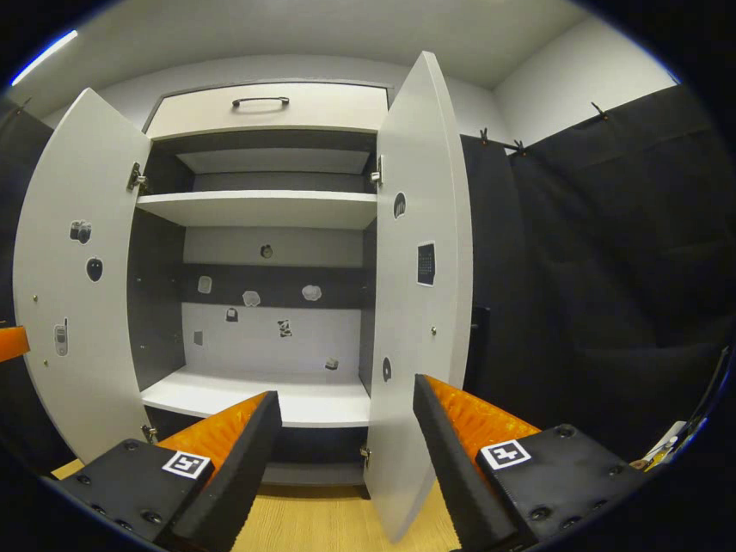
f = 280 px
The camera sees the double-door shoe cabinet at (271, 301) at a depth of 28 in.
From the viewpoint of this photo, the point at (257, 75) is 45 in away.
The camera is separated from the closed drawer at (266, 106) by 16 in.
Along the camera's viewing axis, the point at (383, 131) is 17 in out.
